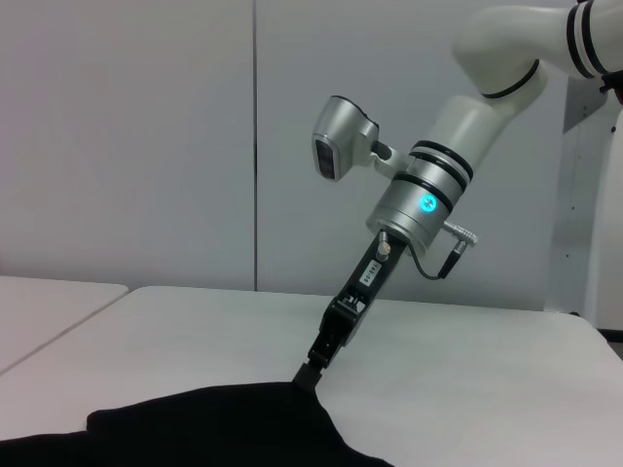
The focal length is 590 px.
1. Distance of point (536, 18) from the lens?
44.3 cm
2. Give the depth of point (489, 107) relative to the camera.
50.0 cm
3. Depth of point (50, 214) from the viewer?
83.6 cm
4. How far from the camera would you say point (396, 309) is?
73.5 cm
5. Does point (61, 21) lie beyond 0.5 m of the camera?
yes
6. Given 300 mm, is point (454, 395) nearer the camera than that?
no
